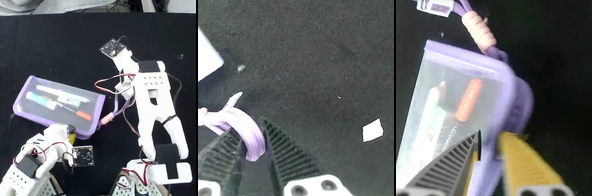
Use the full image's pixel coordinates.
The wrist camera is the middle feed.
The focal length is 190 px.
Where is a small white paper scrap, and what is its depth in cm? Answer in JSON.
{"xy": [372, 130], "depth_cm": 21.6}
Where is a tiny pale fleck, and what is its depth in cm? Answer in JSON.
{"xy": [240, 67], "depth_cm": 18.3}
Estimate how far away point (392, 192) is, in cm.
24.3
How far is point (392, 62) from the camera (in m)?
0.198
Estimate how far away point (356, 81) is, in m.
0.199
